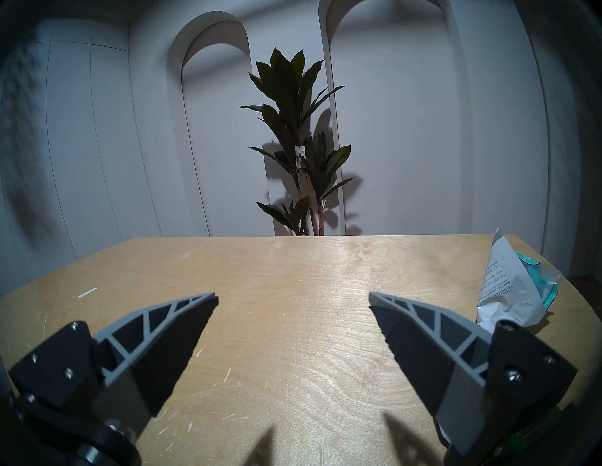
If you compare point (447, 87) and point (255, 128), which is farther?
point (255, 128)

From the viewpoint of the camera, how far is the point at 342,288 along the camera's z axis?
0.329m

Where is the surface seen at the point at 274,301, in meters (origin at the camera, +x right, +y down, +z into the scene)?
(-0.030, 0.099, 0.321)

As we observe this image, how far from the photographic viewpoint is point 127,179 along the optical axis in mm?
1778

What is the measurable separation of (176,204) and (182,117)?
76.1 cm

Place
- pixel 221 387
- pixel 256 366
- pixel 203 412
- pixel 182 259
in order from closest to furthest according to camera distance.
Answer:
pixel 203 412
pixel 221 387
pixel 256 366
pixel 182 259

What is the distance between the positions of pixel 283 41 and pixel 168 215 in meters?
1.694

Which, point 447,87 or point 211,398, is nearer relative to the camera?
point 211,398

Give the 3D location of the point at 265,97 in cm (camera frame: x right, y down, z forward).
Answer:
(-21.4, -96.0, 156.6)

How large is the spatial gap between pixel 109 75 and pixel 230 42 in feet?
3.429

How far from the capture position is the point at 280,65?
104.1cm

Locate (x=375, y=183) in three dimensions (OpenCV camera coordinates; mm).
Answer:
(556, -333, 1560)

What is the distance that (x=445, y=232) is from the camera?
148.9cm

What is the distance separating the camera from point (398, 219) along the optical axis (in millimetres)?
1575

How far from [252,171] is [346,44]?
3.674ft

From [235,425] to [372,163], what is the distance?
1.609m

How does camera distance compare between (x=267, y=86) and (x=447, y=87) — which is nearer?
(x=267, y=86)

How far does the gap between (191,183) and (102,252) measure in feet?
4.533

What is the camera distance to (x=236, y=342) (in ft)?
0.819

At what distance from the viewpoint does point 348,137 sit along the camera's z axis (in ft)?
5.031

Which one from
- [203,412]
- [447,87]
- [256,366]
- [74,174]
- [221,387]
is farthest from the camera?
[74,174]

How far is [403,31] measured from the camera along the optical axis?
1.201 metres

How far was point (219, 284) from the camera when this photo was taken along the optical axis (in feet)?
1.283
